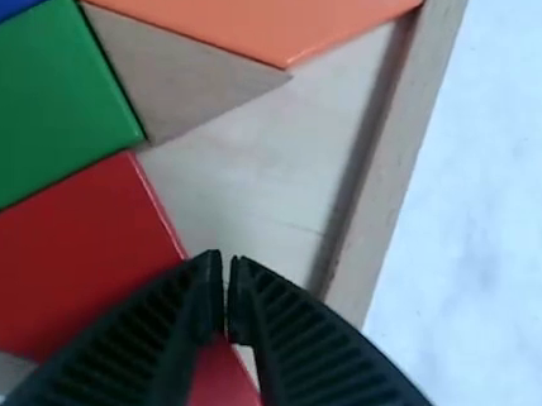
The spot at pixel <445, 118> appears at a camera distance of 147 mm.
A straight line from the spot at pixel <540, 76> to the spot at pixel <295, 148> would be 66 mm long.
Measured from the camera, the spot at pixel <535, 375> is 151 mm away.
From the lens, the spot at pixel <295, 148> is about 144 mm away.
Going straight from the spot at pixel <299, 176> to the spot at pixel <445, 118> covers 40 mm.
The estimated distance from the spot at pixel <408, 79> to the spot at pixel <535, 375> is 82 mm.
